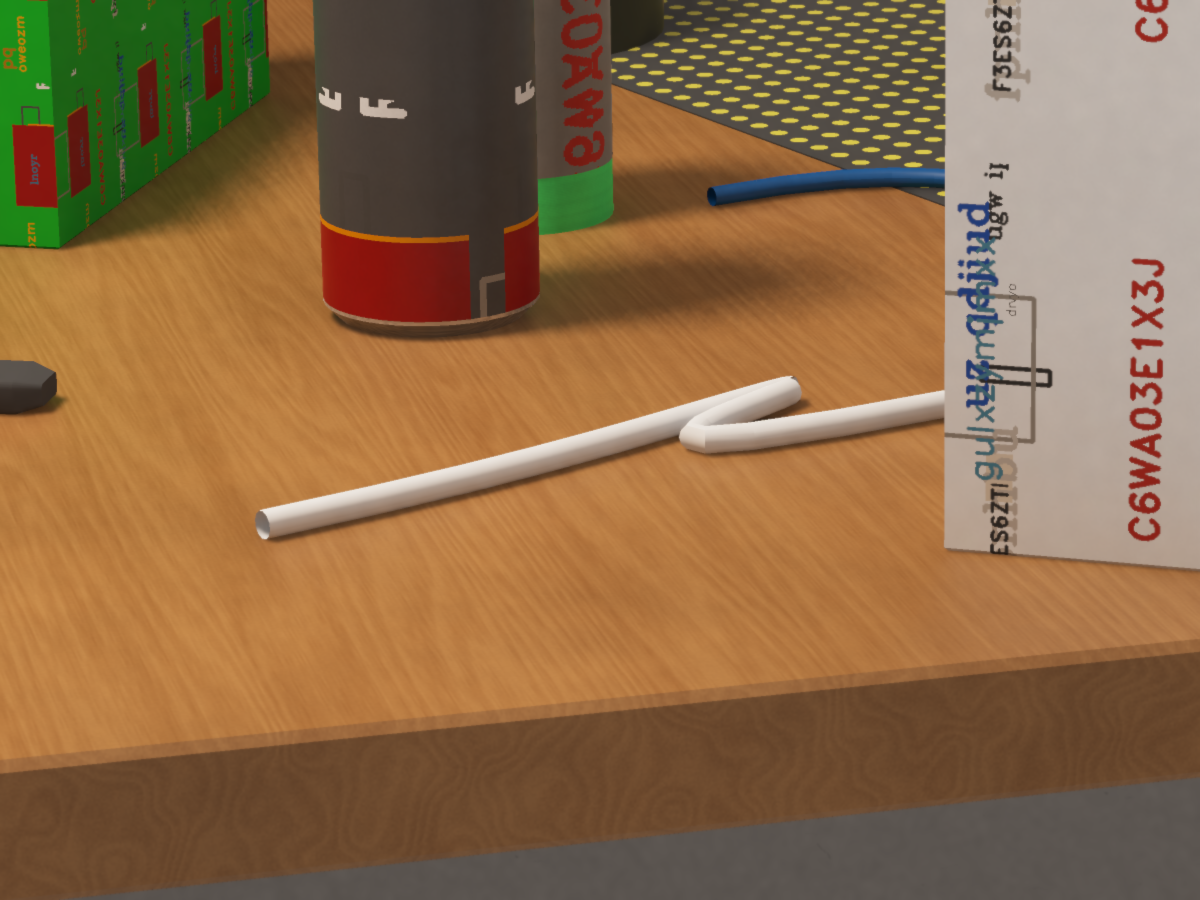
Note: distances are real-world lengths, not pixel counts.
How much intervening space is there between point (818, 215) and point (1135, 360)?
0.980ft

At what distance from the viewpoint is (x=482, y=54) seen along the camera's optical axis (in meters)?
1.228

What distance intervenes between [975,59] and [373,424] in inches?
7.68

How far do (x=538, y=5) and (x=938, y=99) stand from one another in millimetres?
189

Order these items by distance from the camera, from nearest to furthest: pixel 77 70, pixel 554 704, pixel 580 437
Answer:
pixel 554 704, pixel 580 437, pixel 77 70

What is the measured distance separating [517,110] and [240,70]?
0.791 feet

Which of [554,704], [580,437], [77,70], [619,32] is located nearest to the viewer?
[554,704]

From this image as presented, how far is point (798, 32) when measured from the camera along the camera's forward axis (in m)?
1.557

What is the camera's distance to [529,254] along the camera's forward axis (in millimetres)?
1255

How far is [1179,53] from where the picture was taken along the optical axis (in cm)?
104.0

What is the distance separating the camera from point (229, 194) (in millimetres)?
1384

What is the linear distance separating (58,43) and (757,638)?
36.1 cm

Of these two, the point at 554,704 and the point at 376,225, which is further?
the point at 376,225

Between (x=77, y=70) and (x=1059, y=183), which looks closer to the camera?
(x=1059, y=183)

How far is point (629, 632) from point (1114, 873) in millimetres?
2262

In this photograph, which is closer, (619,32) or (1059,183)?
(1059,183)

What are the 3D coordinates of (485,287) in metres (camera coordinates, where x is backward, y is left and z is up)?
(-1.245, 0.028, 0.039)

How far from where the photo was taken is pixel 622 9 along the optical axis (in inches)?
60.36

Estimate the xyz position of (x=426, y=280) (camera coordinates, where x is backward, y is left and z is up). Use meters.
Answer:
(-1.240, 0.042, 0.041)

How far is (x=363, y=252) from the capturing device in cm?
124.3

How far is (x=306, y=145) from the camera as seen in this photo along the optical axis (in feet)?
4.708

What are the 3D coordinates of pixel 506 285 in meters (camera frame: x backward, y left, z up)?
(-1.249, 0.023, 0.040)

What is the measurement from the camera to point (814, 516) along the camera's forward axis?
111.1 cm
